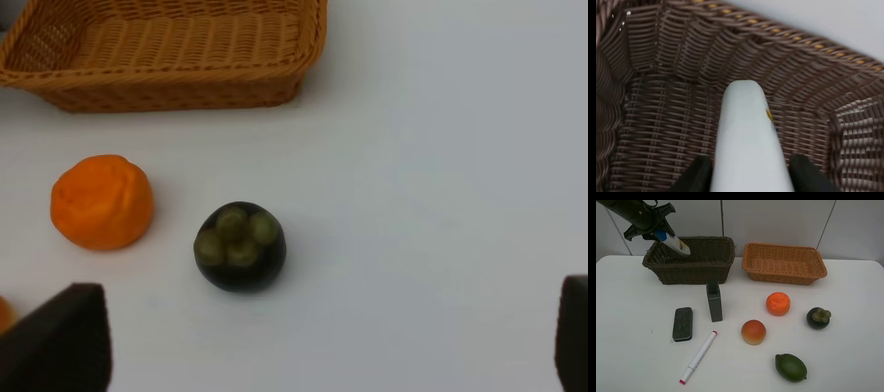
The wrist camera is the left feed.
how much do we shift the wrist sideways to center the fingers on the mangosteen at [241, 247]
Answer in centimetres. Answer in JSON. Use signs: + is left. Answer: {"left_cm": 4.4}
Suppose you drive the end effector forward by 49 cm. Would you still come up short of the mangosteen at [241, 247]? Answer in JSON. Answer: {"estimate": false}
